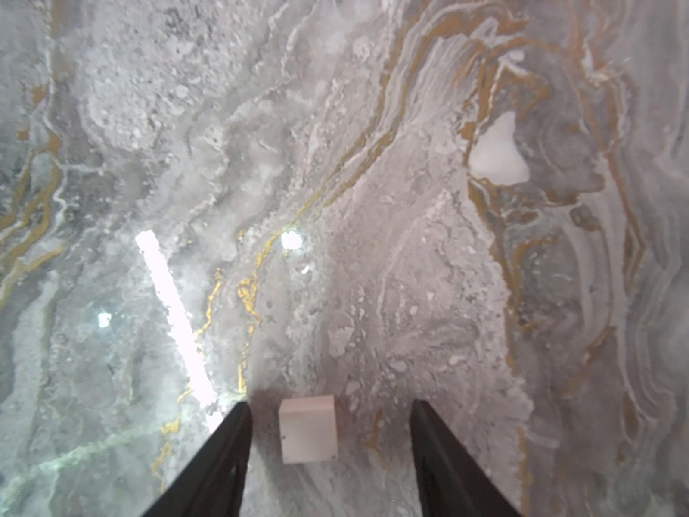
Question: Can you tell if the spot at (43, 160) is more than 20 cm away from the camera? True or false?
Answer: False

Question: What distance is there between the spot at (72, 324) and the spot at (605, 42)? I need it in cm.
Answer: 18.9

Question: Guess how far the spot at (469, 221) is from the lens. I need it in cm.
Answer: 9.4

